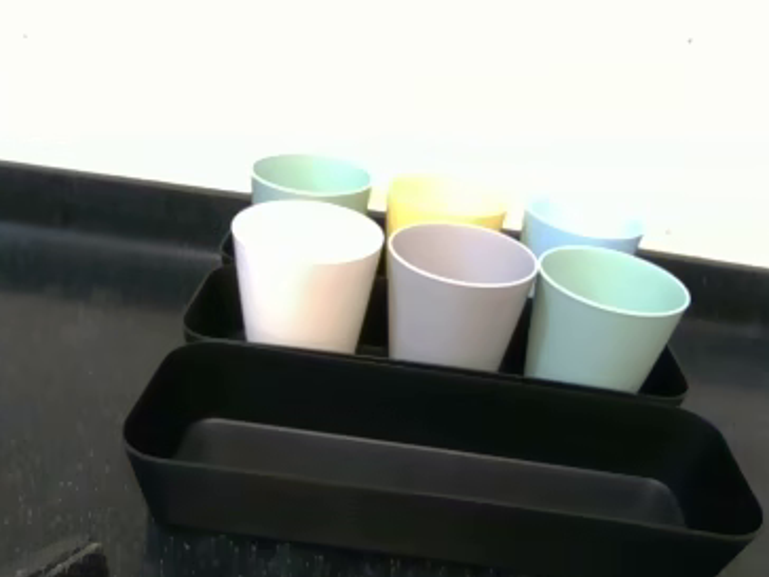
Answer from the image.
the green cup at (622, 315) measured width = 0.066 m
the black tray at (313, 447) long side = 0.262 m
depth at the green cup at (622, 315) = 0.316 m
